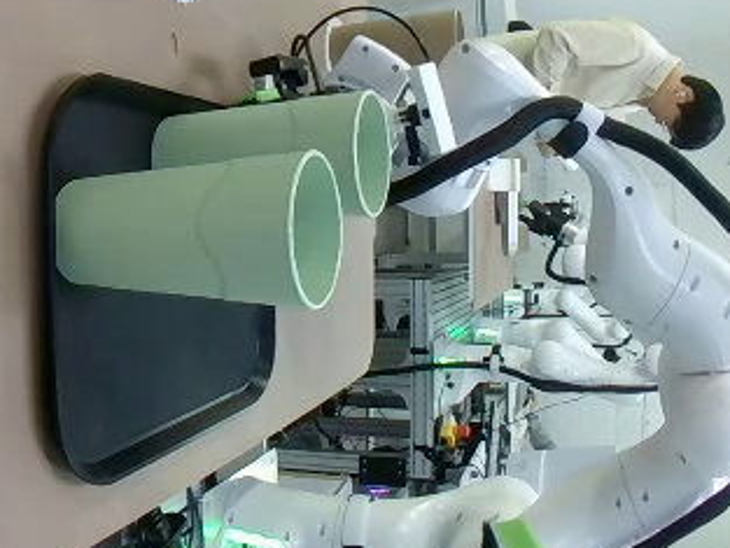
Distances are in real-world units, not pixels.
point-to-point distance the point at (404, 241)–the point at (59, 376): 2.45 m
closest to lens, the point at (59, 376) or the point at (404, 241): the point at (59, 376)
distance to the point at (295, 12) minus distance to the point at (346, 148): 0.34 m
straight-line distance the point at (253, 294) to the point at (295, 12): 0.53 m
the point at (194, 134) ↔ the point at (346, 148) distance: 0.11 m
the point at (194, 134) depth from viewpoint: 0.57 m
the point at (253, 294) camera range: 0.45 m
the point at (75, 234) depth (from camera): 0.47 m
